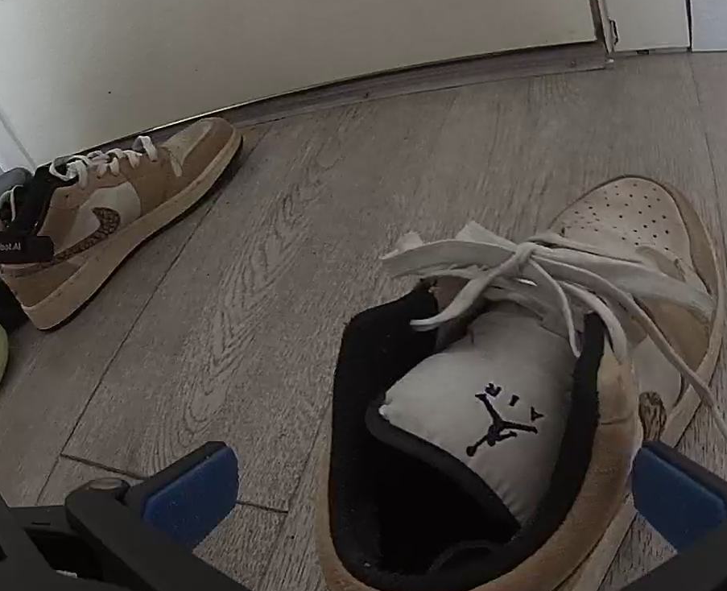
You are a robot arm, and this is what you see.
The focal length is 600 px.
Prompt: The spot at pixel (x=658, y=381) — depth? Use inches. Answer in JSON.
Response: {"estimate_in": 7.2}

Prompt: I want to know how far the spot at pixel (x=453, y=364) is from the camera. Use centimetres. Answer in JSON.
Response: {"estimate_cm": 17.8}

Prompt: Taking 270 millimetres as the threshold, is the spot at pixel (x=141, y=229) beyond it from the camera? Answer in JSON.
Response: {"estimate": true}

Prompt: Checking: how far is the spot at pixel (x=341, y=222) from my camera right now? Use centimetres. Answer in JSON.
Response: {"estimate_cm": 41.0}

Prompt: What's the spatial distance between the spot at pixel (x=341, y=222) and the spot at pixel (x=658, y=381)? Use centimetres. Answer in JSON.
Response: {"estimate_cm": 26.7}

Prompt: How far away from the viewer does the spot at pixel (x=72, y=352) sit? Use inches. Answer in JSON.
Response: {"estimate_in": 17.3}

